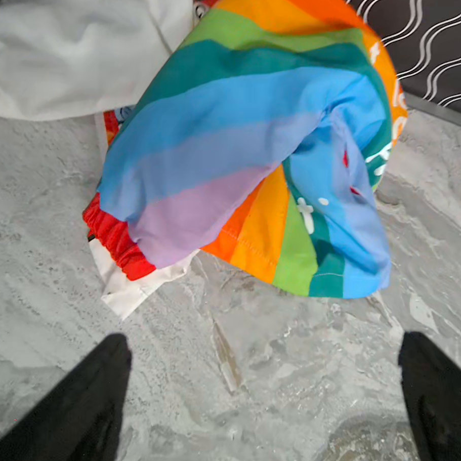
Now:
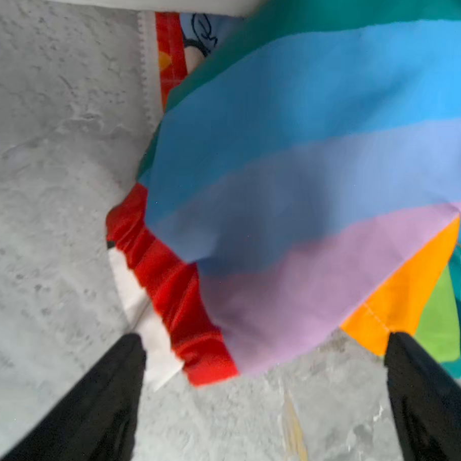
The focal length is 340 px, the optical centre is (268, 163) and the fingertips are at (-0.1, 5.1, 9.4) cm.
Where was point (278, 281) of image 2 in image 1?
[162, 214]
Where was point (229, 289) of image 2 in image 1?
[140, 223]
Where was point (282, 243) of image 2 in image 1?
[163, 198]
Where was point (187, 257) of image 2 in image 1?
[122, 217]
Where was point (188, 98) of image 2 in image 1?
[115, 144]
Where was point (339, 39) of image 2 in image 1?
[176, 98]
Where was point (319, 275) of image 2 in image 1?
[187, 211]
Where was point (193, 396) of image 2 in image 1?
[149, 326]
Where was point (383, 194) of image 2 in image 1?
[214, 165]
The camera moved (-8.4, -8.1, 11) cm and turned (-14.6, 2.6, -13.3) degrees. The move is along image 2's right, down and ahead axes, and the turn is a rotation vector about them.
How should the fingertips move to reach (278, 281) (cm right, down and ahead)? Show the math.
Match in image 1: (162, 214)
Lens distortion: small
With the camera's turn undone = (162, 214) rotated by (14.6, -2.6, 13.3) degrees = (145, 100)
Parallax in y = 100 - 281 = -181 px
Pixels from centre = 100 - 163 = -63 px
Depth = (focal length * move down - pixels from centre * move ahead) / parallax = (340 * (-8.1) - (-63) * 11) / (-181) = (-2754 - (-693)) / (-181) = -2061 / (-181) = 11.4 cm
Right of the camera ≈ 0.3 cm
Down from the camera ≈ 3.7 cm
From the fingertips = (right, down, depth) - fingertips = (0.3, 3.7, 11.4) - (-0.1, 5.1, 9.4) = (0.4, -1.4, 2.0) cm
Between the fingers? no
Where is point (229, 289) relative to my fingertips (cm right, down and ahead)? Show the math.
Match in image 1: (140, 223)
Lens distortion: small
With the camera's turn undone = (140, 223) rotated by (14.6, -2.6, 13.3) degrees = (122, 103)
Parallax in y = 103 - 289 = -186 px
Pixels from centre = 103 - 163 = -60 px
Depth = (focal length * move down - pixels from centre * move ahead) / parallax = (340 * (-8.1) - (-60) * 11) / (-186) = (-2754 - (-660)) / (-186) = -2094 / (-186) = 11.3 cm
Right of the camera ≈ -1.3 cm
Down from the camera ≈ 3.9 cm
From the fingertips = (right, down, depth) - fingertips = (-1.3, 3.9, 11.3) - (-0.1, 5.1, 9.4) = (-1.2, -1.2, 1.9) cm
Between the fingers? no
